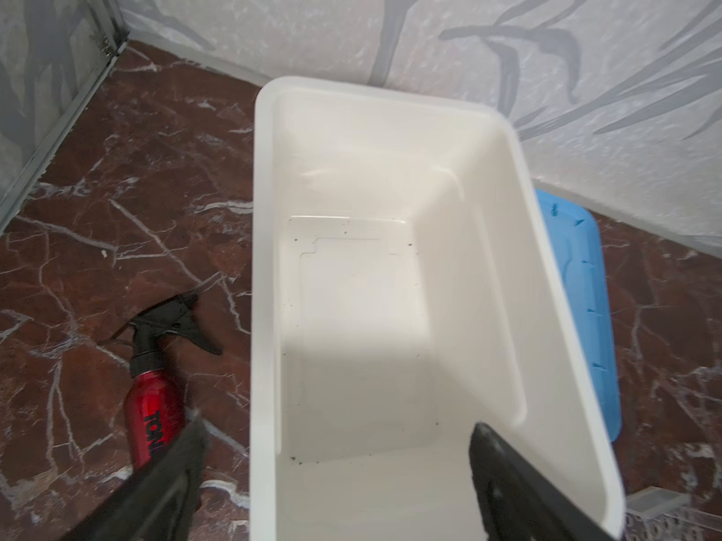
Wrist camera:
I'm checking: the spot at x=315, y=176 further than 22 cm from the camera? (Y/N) Y
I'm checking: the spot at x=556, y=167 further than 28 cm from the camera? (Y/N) Y
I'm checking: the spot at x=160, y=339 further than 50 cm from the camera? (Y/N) N
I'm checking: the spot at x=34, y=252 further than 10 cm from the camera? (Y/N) Y
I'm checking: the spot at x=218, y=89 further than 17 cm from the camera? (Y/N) Y
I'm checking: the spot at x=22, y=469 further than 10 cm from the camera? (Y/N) Y
